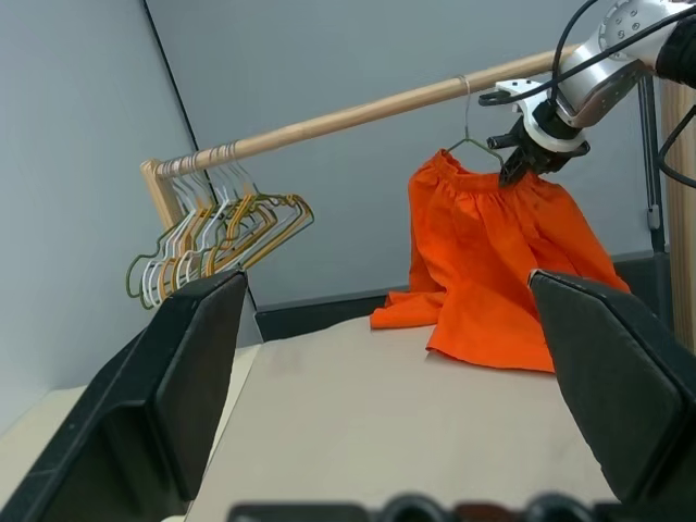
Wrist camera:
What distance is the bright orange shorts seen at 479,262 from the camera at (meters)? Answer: 0.645
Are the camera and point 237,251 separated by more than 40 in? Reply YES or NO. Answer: NO.
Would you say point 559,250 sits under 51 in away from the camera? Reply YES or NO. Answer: YES.
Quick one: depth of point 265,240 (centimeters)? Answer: 72.2
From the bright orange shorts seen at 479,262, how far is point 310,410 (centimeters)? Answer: 33.0
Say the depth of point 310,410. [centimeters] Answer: 49.6
